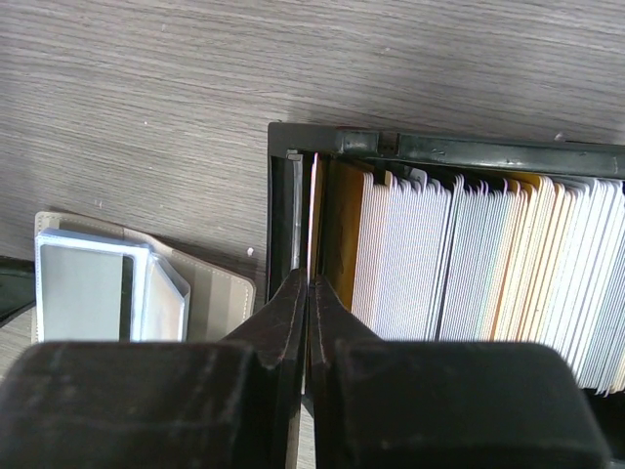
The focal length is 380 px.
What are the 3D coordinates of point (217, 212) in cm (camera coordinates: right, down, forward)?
(-5.7, -1.3, 22.7)

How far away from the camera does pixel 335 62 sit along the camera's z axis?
0.631 ft

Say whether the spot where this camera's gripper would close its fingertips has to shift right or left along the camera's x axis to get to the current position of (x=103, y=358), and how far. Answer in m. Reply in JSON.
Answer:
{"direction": "left", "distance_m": 0.016}

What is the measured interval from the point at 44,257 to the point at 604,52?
31.3cm

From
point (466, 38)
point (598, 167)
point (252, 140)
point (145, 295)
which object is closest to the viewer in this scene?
point (598, 167)

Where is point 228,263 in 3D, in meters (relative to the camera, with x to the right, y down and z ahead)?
(-0.053, 0.018, 0.234)

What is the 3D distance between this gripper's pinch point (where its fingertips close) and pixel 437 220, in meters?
0.054

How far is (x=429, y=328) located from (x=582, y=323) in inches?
2.35

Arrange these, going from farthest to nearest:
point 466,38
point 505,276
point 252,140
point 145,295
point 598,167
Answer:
point 145,295, point 252,140, point 466,38, point 505,276, point 598,167

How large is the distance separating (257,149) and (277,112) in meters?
0.023

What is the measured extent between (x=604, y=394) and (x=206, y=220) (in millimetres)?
213

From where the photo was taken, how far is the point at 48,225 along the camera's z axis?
0.828ft

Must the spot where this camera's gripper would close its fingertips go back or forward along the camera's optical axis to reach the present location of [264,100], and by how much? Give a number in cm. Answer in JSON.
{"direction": "forward", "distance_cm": 5.5}

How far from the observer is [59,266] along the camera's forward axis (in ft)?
0.758

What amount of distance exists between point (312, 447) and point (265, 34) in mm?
258

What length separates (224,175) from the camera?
0.721ft

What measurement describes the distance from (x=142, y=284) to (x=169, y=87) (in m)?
0.119

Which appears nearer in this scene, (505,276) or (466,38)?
(505,276)

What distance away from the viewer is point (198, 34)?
0.201 metres

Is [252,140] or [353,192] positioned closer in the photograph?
[353,192]

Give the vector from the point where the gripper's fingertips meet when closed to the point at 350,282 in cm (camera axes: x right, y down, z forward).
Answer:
(1.7, 0.1, 0.3)

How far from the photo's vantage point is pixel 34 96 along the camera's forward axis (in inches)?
9.02

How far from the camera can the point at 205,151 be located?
218 millimetres

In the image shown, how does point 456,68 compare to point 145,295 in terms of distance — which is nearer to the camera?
point 456,68

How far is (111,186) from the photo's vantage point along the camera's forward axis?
236 mm

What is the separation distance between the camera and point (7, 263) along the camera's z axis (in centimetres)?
23.1

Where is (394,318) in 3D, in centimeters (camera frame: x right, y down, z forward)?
(3.2, 3.4, 15.5)
